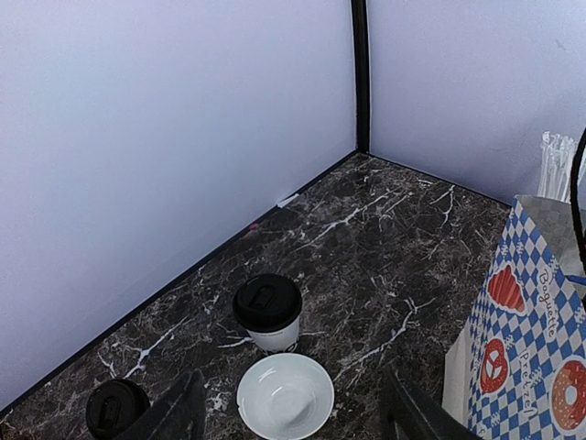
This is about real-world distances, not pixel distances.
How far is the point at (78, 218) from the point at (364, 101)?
The Euclidean distance from the point at (78, 218) to the point at (364, 101) measures 77.3 centimeters.

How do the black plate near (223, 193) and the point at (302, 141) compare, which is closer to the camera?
I don't see any black plate in this image.

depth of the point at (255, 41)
The range from the camera to the point at (255, 41) is 53.5 centimeters.

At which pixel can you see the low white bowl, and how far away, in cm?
(285, 397), 37.4 centimeters

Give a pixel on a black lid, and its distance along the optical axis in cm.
(267, 313), 36.0 centimeters

